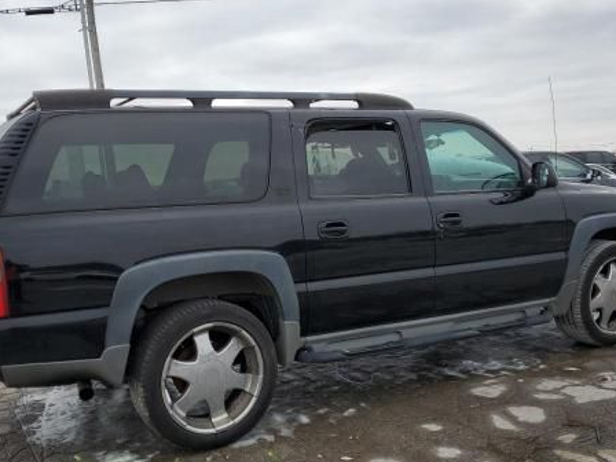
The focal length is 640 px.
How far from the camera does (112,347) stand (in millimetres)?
3147

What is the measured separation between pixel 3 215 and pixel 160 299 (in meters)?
0.86

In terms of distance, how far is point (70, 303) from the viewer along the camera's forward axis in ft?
10.0

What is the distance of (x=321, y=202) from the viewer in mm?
3732

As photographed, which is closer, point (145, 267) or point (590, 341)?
point (145, 267)

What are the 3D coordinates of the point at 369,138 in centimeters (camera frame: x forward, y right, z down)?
(407, 38, -58)

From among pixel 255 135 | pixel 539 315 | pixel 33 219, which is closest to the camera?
pixel 33 219

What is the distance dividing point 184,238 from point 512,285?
7.60 feet

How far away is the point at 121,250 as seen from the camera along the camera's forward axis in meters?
3.14

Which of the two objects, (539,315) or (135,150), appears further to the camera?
(539,315)

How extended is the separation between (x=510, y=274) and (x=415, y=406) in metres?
1.14

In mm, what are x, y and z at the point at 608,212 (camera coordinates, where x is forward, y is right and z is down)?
(4918, 2251, -137)

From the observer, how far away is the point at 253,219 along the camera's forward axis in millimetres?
3487

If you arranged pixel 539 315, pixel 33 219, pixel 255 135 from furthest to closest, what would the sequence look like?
pixel 539 315
pixel 255 135
pixel 33 219

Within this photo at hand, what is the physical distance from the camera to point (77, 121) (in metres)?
3.23

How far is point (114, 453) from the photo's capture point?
134 inches

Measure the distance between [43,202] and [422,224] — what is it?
2.20 metres

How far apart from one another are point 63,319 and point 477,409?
7.88 feet

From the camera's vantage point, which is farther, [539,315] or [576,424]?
[539,315]

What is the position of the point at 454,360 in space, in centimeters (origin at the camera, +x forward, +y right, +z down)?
(486, 110, 98)

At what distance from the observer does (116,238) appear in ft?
10.3

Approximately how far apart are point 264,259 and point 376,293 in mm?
767

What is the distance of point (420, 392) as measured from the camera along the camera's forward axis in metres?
4.19
